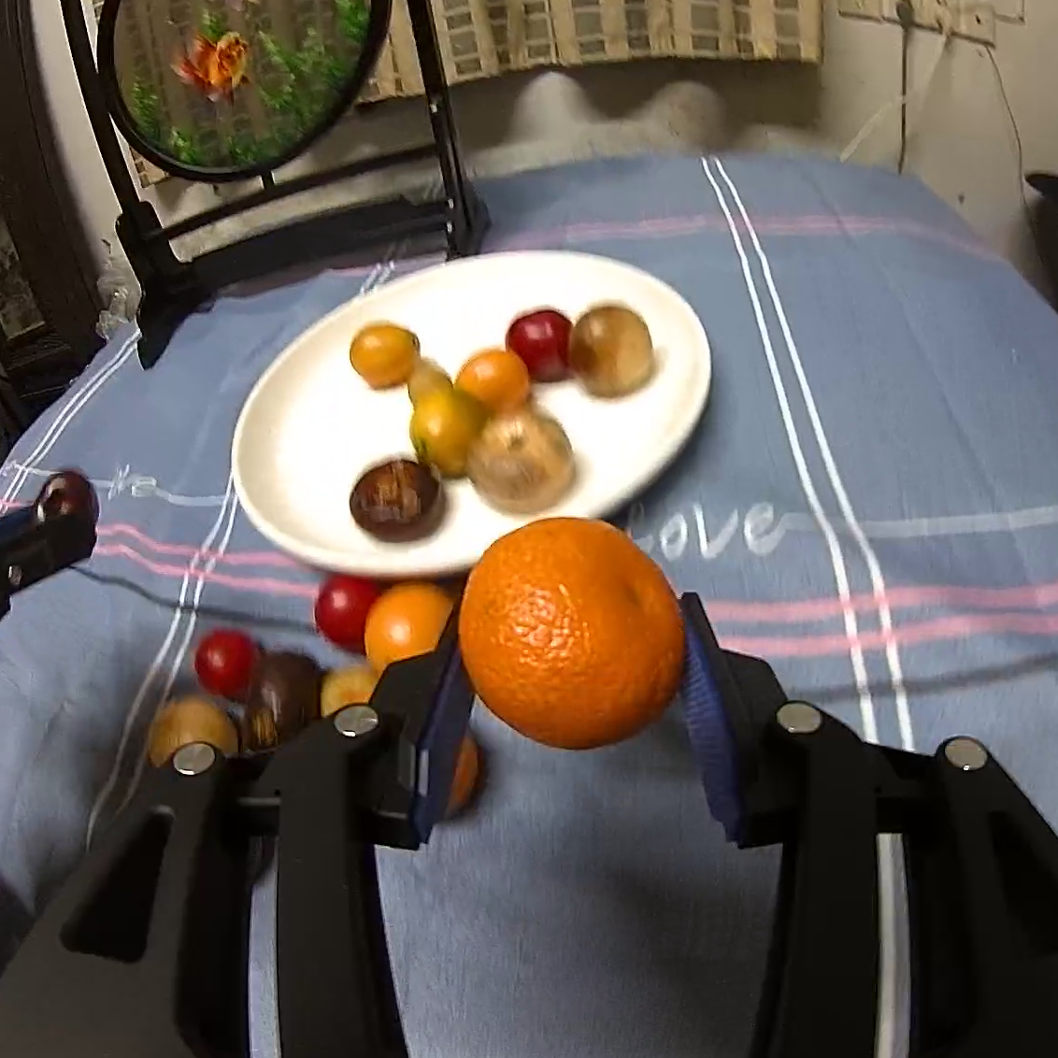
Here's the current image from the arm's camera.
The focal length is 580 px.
Input: Quick one: in the image, is the white plate near (309, 431) down or up from the orange near (569, 621)? Answer in JSON.
Output: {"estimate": "up"}
Input: In the wrist camera image, does the orange near (569, 621) need to be moved right or left to be at the white plate near (309, 431)? Answer in JSON.
Output: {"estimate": "left"}
Input: Considering only width, is the orange near (569, 621) too wide to pass between fingers opened to 20 millimeters? Answer in JSON.
Output: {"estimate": true}
Input: in the frame, does the orange near (569, 621) sit left or right of the black stand near (175, 287)? Answer in JSON.
Output: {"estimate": "right"}
